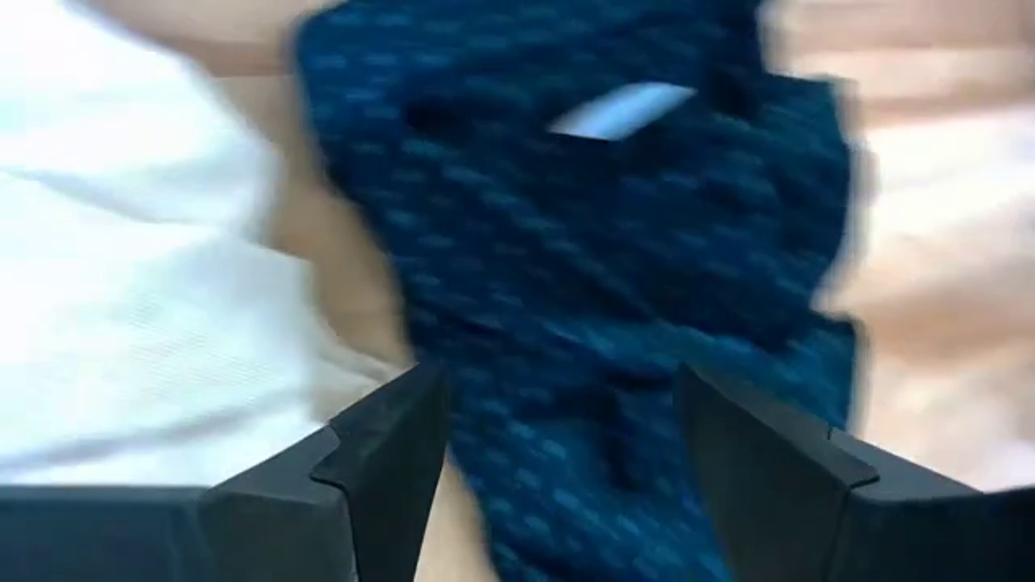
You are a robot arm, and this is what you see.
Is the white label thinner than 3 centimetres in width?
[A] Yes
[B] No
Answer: [A]
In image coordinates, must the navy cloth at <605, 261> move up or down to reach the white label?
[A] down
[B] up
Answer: [B]
